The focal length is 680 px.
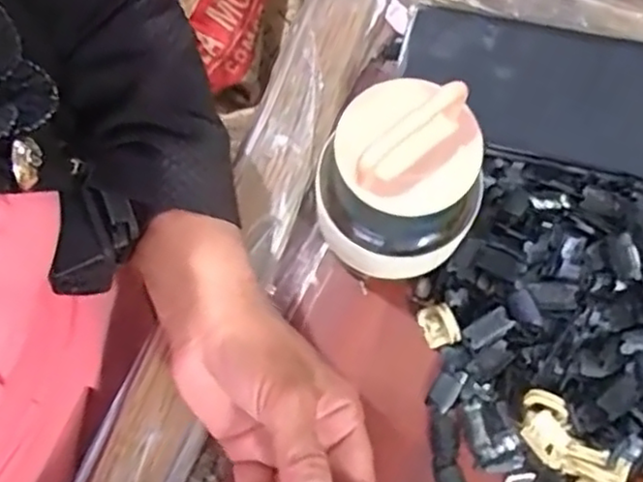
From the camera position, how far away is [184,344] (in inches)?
12.01

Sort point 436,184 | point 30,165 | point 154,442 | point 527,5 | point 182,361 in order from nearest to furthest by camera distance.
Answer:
point 30,165 → point 436,184 → point 182,361 → point 154,442 → point 527,5

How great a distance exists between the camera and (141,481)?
335 mm

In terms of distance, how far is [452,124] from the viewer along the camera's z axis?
279 millimetres

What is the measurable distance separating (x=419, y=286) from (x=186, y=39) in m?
0.18

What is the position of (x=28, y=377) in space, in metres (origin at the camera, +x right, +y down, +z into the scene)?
(-0.142, 0.066, 0.329)

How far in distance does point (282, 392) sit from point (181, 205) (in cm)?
9.7

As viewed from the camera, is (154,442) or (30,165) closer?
(30,165)

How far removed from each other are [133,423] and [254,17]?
606 mm

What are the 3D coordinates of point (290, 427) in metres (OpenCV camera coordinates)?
(-0.013, 0.074, 0.270)

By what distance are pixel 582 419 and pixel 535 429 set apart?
0.02m

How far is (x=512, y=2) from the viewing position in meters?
0.39

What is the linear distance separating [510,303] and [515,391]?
4.5 centimetres

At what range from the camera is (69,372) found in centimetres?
35.4

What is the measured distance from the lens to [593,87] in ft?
1.21

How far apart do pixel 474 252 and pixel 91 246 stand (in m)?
0.19

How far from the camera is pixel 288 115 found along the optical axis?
38.5 cm

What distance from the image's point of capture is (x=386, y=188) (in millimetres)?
275

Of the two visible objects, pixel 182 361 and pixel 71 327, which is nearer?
pixel 182 361

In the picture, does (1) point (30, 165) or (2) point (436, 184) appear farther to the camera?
(2) point (436, 184)

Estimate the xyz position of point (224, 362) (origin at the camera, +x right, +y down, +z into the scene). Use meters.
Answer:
(-0.041, 0.051, 0.286)

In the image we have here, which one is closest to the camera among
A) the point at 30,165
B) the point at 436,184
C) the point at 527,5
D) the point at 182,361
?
the point at 30,165

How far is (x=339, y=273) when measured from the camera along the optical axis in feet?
1.24
